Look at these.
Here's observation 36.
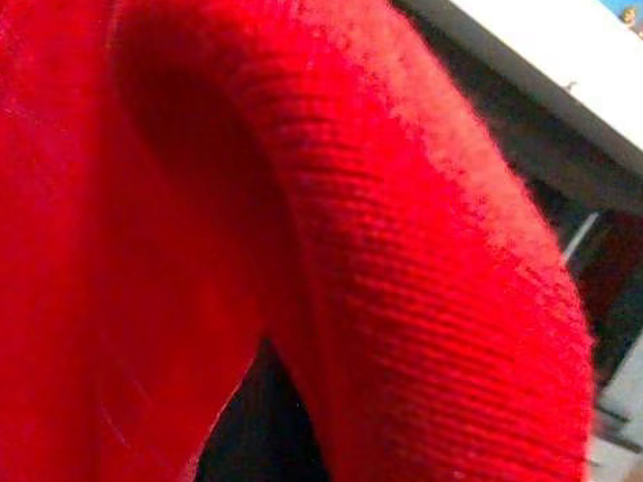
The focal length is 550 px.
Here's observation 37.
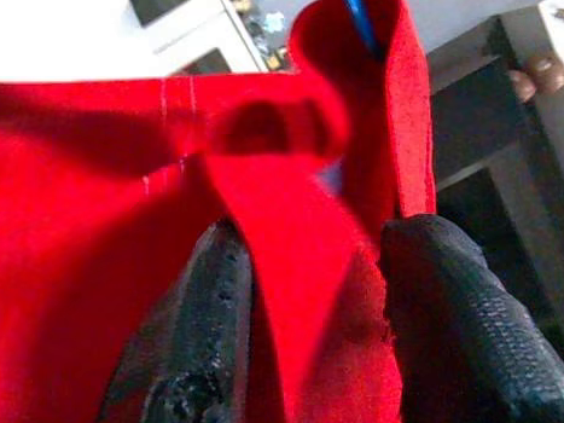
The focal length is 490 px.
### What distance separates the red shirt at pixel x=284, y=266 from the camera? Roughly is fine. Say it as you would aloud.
Four inches

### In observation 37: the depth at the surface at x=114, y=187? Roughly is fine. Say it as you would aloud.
Five inches

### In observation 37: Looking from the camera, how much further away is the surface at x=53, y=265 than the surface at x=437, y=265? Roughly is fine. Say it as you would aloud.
One inch

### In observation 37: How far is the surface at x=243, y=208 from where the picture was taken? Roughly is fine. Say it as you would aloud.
Four inches

